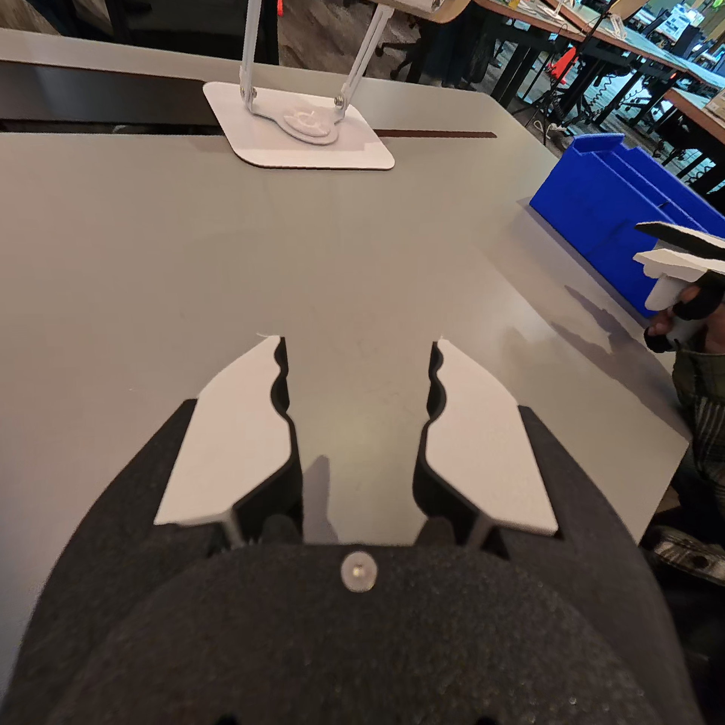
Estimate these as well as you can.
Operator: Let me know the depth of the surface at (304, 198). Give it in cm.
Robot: Roughly 35 cm.
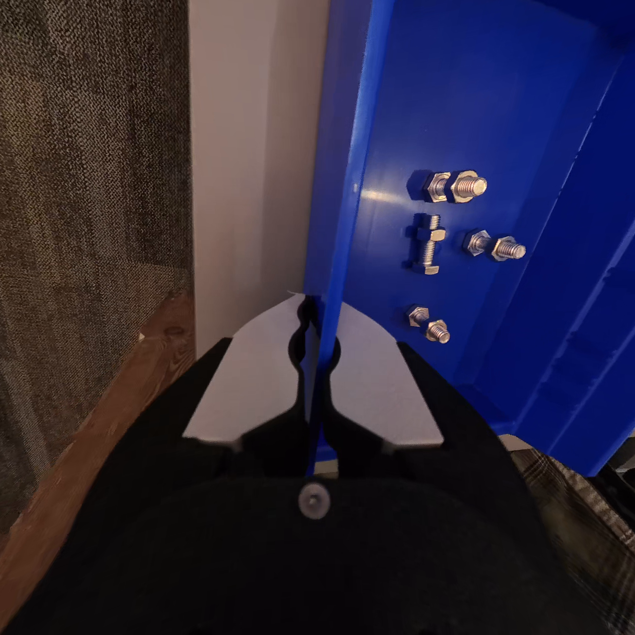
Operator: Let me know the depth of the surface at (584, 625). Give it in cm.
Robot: Roughly 4 cm.
